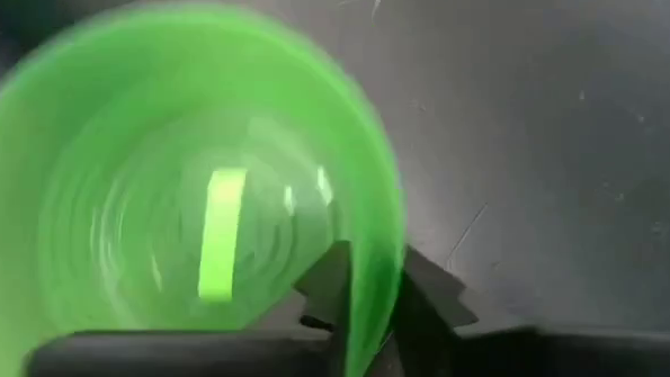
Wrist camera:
### Estimate, in the real 3D scene, the distance from the surface at [143, 259] to the surface at [70, 138]. In cm, please.
Somewhere around 5.1 centimeters.

### Determine whether the surface at [149, 88] or the surface at [462, 364] is closer to the camera.
the surface at [462, 364]

### In three-dimensional space, how far apart are the surface at [511, 299] and the surface at [503, 30], in cm?
Estimated: 11.6 centimeters.

### Measure how far the surface at [462, 364] and the surface at [232, 263] are from each other. In cm, please.
They're about 9.2 centimeters apart.

### How much farther than the surface at [511, 299] is the surface at [503, 30] from the camera, in cm?
Roughly 3.0 centimeters.

### Depth estimate for the surface at [232, 263], please. In cm, please.
The depth is 12.9 centimeters.

### Checking: how far is the surface at [70, 138] from my camera right now, in cm?
12.9 centimeters.

